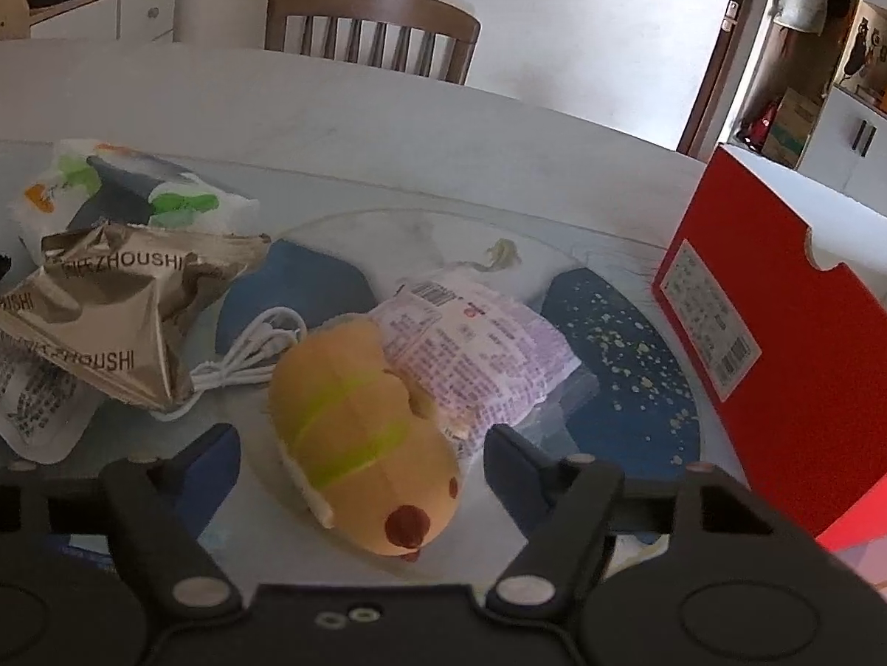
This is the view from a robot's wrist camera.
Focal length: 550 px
Which way the orange plush toy moves to reach the red box at pixel (783, 333), left or right in the image: right.
compared to the red box at pixel (783, 333), the pink-printed packet is more to the left in this shot.
The answer for where the red box at pixel (783, 333) is vertically in the image relative to the orange plush toy is up.
